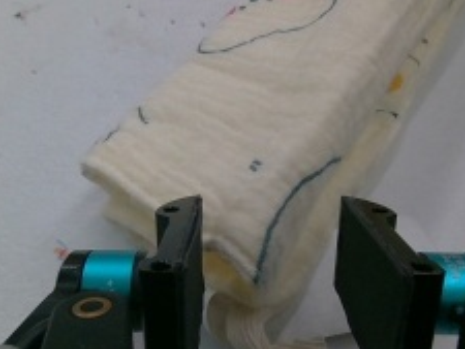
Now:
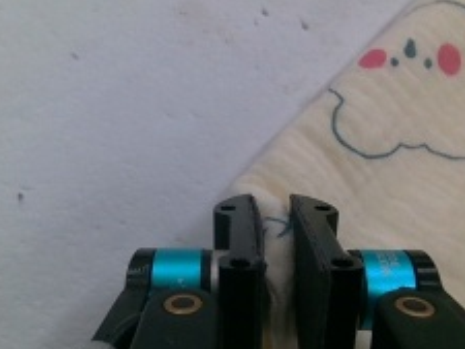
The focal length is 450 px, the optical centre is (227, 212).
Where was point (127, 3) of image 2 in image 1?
[72, 34]
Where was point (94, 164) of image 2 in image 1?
[44, 134]
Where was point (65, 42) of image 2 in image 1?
[28, 65]
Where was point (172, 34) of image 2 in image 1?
[103, 47]
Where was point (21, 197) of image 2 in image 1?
out of view
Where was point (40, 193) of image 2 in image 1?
[6, 156]
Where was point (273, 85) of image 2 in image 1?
[177, 65]
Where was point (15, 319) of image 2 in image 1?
out of view
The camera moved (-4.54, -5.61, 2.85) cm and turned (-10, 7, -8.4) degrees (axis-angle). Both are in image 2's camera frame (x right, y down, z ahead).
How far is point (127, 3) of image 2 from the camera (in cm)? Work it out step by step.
Match in image 1: (72, 34)
Lens distortion: small
Without the rotation = (72, 34) rotated by (10, -7, 8.4) degrees = (27, -106)
Shift in y = -106 - 3 = -109 px
Pixels from centre = -106 - 212 = -318 px
Depth = (focal length * move down - pixels from centre * move ahead) / shift = (450 * (-5.61) - (-318) * 2.85) / (-109) = (-2524.5 - (-906.3)) / (-109) = -1618.2 / (-109) = 14.8 cm
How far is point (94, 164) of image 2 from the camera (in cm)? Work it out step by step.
Match in image 1: (44, 134)
Lens distortion: small
Without the rotation = (44, 134) rotated by (10, -7, 8.4) degrees = (-15, 8)
Shift in y = 8 - 164 = -156 px
Pixels from centre = 8 - 212 = -204 px
Depth = (focal length * move down - pixels from centre * move ahead) / shift = (450 * (-5.61) - (-204) * 2.85) / (-156) = (-2524.5 - (-581.4)) / (-156) = -1943.1 / (-156) = 12.5 cm
